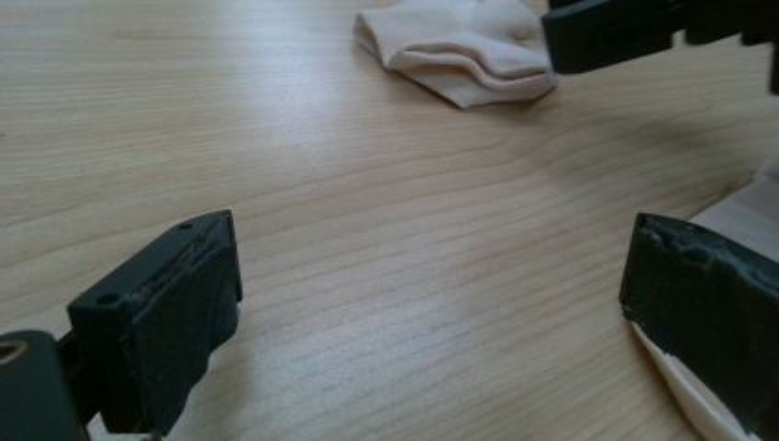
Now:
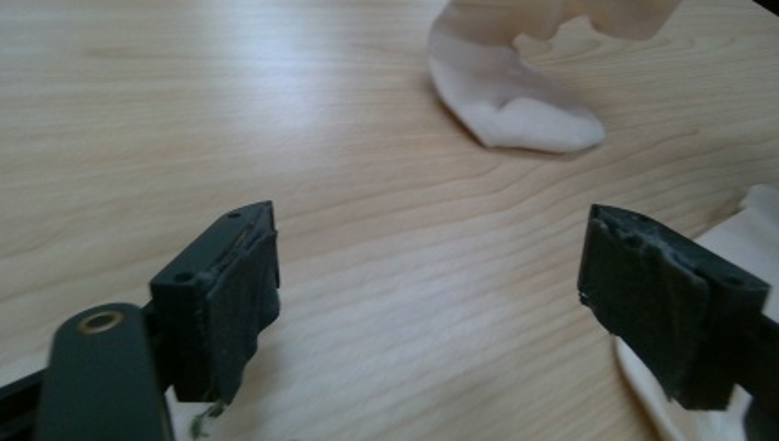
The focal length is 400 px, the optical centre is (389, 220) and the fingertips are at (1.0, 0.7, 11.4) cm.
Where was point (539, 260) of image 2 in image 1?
[550, 226]
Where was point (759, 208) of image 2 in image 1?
[773, 178]
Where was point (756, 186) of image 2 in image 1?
[770, 159]
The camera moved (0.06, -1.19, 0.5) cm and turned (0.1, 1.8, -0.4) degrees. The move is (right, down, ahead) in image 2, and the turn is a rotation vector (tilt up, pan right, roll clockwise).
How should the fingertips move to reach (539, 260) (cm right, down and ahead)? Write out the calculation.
Same point in image 1: (550, 226)
Lens distortion: small
With the camera's turn undone = (550, 226) rotated by (-0.1, -1.8, 0.4) degrees = (536, 228)
Disparity in y = 228 - 260 = -32 px
Pixels from centre = 228 - 220 = 8 px
Depth = (focal length * move down - pixels from centre * move ahead) / disparity = (400 * (-1.19) - 8 * 0.5) / (-32) = (-476 - 4) / (-32) = -480 / (-32) = 15.0 cm
Right of the camera = (x - centre x) * depth / focal length = (539 - 389) * 15.0 / 400 = 5.6 cm
Down from the camera = (y - centre y) * depth / focal length = (260 - 220) * 15.0 / 400 = 1.5 cm
From the fingertips = (right, down, depth) - fingertips = (5.6, 1.5, 15.0) - (1.0, 0.7, 11.4) = (4.6, 0.8, 3.6) cm
If I closed now, would that point be between the fingertips? no
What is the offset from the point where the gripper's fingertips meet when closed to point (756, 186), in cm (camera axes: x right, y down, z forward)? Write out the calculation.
Same point in image 1: (770, 159)
Lens distortion: small
With the camera's turn undone = (770, 159) rotated by (-0.1, -1.8, 0.4) degrees = (747, 164)
Disparity in y = 164 - 186 = -22 px
Pixels from centre = 164 - 220 = -56 px
Depth = (focal length * move down - pixels from centre * move ahead) / disparity = (400 * (-1.19) - (-56) * 0.5) / (-22) = (-476 - (-28)) / (-22) = -448 / (-22) = 20.4 cm
Right of the camera ~ 18.9 cm
Down from the camera ~ -1.8 cm
From the fingertips = (right, down, depth) - fingertips = (18.9, -1.8, 20.4) - (1.0, 0.7, 11.4) = (17.9, -2.5, 9.0) cm
If I closed now, would that point be between the fingertips? no
